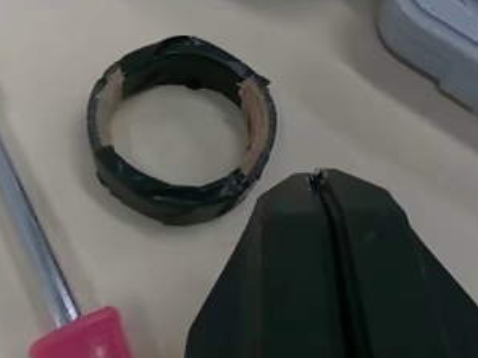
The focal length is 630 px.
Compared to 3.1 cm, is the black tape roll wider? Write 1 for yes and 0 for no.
1
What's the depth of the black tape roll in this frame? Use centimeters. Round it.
15 cm
